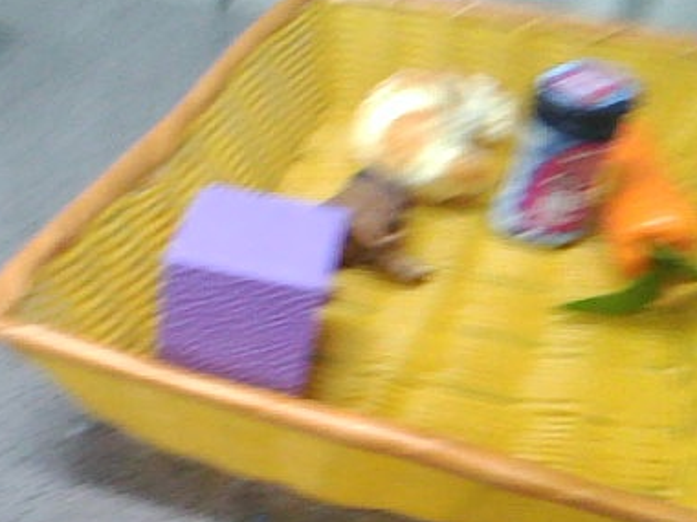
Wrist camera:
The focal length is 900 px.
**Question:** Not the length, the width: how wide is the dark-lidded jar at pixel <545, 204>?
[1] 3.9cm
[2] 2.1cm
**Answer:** 1

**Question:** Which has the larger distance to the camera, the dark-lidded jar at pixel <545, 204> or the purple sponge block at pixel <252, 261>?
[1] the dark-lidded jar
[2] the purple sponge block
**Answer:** 1

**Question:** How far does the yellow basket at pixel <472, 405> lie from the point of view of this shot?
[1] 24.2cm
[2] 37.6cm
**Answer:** 2

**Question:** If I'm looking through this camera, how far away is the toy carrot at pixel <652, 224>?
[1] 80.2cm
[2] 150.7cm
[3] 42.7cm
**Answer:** 3

